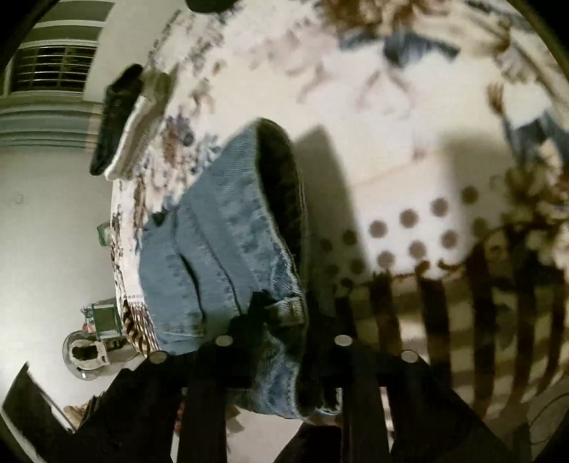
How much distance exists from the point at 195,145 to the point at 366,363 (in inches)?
13.33

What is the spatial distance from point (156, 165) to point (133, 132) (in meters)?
0.191

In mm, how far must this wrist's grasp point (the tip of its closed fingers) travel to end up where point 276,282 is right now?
22

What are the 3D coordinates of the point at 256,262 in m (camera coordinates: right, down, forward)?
(-0.015, 0.012, 0.122)

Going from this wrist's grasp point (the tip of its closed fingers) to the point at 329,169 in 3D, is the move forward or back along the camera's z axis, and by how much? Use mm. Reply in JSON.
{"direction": "forward", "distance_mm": 27}

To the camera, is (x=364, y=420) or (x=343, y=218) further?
(x=343, y=218)

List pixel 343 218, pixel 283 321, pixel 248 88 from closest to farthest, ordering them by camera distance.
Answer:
1. pixel 283 321
2. pixel 343 218
3. pixel 248 88

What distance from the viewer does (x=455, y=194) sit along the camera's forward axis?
100 millimetres

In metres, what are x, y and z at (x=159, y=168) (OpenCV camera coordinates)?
(-0.267, -0.155, 0.399)

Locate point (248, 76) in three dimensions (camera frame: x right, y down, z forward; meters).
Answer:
(-0.045, -0.213, 0.222)

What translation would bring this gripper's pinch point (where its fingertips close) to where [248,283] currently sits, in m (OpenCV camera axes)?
(-0.022, -0.011, 0.003)

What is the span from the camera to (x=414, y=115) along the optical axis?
11.2 cm

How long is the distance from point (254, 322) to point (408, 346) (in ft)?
0.337

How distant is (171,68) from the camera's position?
476 mm

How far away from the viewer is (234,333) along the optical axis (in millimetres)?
92

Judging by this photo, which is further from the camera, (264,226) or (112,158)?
(112,158)

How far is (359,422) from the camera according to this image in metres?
0.042

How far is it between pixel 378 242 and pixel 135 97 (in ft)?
2.124

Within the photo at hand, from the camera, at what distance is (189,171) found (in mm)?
300

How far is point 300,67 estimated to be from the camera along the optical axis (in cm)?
17.1

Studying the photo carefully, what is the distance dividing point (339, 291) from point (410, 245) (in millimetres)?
61

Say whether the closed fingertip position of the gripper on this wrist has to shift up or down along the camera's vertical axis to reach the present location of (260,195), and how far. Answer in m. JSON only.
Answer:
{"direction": "up", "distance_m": 0.061}

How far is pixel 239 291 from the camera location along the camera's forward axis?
0.139 meters

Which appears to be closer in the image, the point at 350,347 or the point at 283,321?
the point at 350,347

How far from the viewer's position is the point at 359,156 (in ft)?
0.460

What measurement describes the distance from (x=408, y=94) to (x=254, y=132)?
0.376 ft

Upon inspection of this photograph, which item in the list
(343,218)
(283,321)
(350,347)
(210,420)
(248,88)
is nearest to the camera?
(210,420)
